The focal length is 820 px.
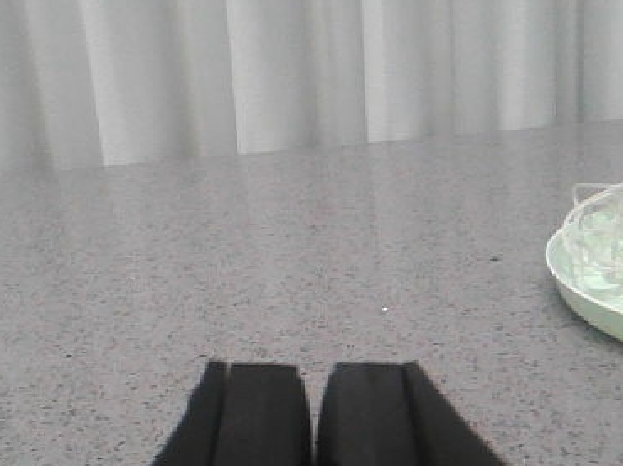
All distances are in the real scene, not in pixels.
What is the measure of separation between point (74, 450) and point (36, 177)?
1.732 ft

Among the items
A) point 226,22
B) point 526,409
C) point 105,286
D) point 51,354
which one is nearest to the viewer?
point 526,409

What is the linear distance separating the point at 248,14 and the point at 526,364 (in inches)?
20.15

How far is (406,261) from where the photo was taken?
48.2cm

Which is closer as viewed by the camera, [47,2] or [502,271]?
[502,271]

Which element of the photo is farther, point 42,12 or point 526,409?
point 42,12

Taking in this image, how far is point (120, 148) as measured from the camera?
810 mm

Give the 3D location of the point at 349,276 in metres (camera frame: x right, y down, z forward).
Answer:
(0.022, 0.025, 0.469)

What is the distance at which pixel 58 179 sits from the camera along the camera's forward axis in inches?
30.88

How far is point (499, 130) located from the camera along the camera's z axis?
2.612 ft

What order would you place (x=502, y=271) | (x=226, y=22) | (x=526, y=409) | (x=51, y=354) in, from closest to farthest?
(x=526, y=409), (x=51, y=354), (x=502, y=271), (x=226, y=22)

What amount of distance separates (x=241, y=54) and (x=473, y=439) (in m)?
0.716

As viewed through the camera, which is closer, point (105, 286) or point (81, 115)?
point (105, 286)

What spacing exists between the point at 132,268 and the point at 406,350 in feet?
0.712

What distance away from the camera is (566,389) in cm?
32.9

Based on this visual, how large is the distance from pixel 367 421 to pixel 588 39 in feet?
2.540

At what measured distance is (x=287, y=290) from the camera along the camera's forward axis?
459mm

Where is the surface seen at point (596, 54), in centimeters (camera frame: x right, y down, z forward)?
(27.5, -17.2, 79.8)

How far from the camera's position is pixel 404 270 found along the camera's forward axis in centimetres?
47.1

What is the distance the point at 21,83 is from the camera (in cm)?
81.0

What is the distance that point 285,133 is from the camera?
2.655 ft

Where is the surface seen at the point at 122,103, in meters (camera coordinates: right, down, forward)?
(-0.183, -0.125, 0.797)

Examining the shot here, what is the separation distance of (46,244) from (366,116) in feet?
1.130
